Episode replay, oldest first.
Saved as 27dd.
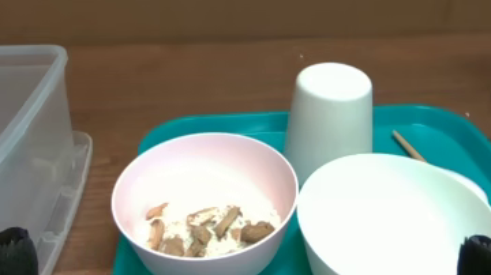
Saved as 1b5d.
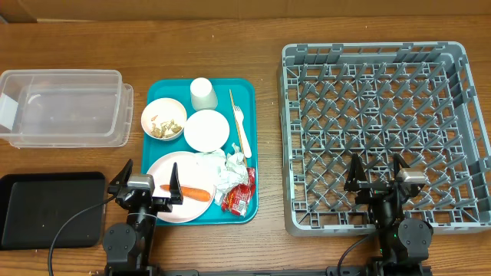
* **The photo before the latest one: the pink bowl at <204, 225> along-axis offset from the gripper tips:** 15.0 cm.
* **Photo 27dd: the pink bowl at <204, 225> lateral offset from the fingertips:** 2.8 cm to the left.
